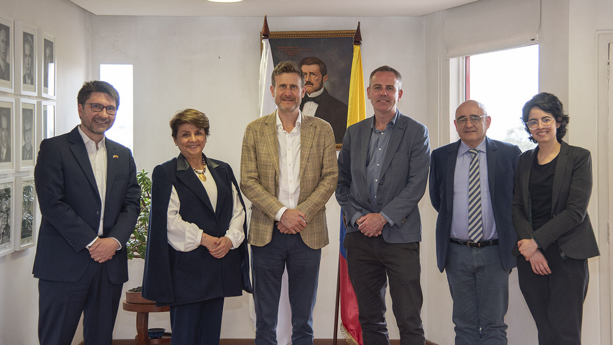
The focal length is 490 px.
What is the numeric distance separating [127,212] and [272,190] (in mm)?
855

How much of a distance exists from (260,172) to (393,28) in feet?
7.85

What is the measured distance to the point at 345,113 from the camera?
455cm

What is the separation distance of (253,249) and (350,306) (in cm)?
118

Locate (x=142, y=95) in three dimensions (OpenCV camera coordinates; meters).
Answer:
(-1.52, -0.71, 4.59)

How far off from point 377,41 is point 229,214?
8.32 ft

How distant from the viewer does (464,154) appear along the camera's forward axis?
3033 mm

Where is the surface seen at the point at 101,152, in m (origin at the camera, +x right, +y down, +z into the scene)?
(-1.18, -0.12, 2.86)

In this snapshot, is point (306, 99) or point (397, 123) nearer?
point (397, 123)

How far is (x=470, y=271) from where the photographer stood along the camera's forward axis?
9.62 feet

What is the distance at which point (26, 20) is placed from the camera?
11.1 feet

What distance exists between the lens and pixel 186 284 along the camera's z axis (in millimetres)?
2744

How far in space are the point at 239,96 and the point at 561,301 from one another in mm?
3164

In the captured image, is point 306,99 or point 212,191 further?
point 306,99

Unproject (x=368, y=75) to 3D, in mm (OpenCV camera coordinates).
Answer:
(583, -912, 4641)

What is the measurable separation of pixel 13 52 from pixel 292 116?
1.86m

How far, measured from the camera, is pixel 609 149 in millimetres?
3434

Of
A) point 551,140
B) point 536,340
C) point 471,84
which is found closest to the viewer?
point 551,140

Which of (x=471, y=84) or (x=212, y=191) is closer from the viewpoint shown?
(x=212, y=191)

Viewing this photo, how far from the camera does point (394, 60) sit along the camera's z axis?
463 cm

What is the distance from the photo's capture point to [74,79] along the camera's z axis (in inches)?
163

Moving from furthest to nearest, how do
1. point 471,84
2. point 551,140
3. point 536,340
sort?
point 471,84, point 536,340, point 551,140

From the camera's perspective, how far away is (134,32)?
4559mm
